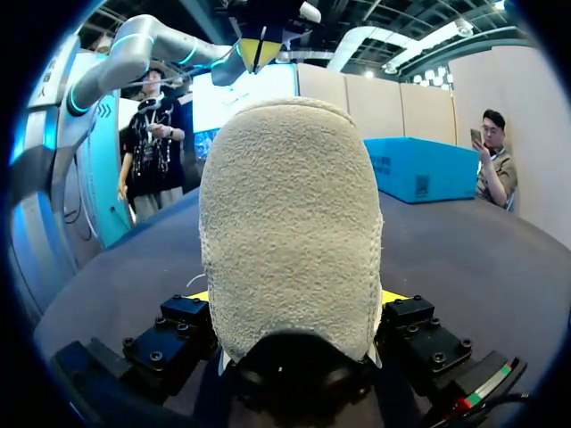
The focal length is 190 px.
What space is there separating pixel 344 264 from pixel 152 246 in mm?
313

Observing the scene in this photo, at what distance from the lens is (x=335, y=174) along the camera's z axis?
0.202ft

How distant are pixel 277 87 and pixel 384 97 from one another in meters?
1.408

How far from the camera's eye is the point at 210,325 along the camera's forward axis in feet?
0.246

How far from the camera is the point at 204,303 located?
77mm

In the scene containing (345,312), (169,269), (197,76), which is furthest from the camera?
(197,76)

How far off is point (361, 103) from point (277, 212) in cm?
245.2

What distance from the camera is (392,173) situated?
0.396 m

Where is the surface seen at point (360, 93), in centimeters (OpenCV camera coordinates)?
(77.3, -156.1, 184.6)

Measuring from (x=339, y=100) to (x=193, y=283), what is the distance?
229.2 centimetres

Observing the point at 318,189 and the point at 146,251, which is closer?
the point at 318,189

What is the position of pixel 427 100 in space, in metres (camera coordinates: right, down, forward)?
(1.756, -1.617, 1.704)

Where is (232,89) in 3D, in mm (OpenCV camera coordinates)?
(-638, -1260, 1422)

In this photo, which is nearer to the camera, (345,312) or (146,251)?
(345,312)

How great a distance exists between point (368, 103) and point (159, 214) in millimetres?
2406

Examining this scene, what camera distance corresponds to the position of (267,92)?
1.493 metres

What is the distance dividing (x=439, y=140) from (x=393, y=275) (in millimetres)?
2766

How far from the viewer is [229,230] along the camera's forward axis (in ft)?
0.200

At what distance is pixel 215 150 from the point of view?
6.4cm

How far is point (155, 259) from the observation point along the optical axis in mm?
201

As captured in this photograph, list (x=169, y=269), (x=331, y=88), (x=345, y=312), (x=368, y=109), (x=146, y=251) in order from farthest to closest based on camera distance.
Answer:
(x=368, y=109)
(x=331, y=88)
(x=146, y=251)
(x=169, y=269)
(x=345, y=312)

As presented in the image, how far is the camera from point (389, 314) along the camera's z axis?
0.232 ft

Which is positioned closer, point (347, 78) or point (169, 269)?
point (169, 269)
